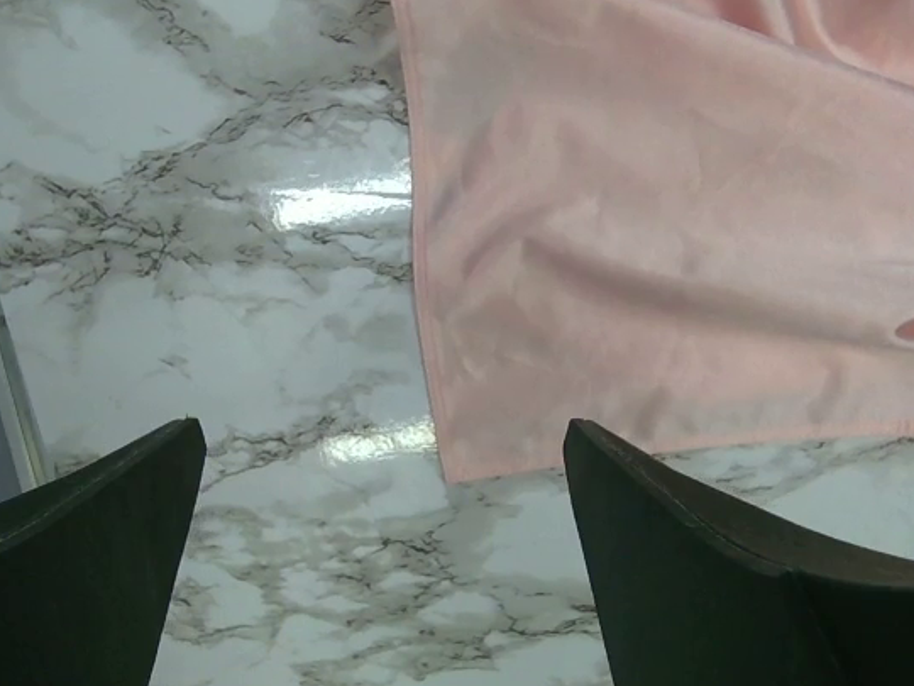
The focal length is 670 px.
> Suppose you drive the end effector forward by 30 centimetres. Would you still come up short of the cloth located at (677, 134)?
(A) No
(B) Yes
A
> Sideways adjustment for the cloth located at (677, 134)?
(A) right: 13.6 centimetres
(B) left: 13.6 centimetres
A
